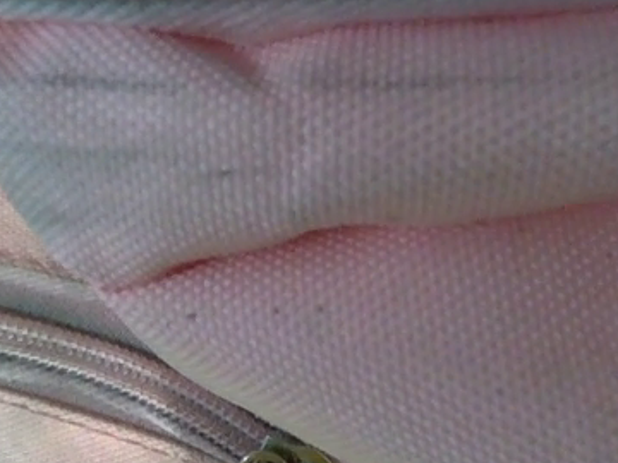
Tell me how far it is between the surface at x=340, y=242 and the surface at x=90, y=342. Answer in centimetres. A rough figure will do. 5 cm
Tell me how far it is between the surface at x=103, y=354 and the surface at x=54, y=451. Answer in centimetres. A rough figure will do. 2 cm
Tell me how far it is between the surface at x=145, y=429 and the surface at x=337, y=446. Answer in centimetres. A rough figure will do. 5 cm
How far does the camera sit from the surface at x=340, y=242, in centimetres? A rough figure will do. 6 cm
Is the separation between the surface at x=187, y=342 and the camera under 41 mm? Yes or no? no
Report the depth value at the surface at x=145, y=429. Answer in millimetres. 98 mm
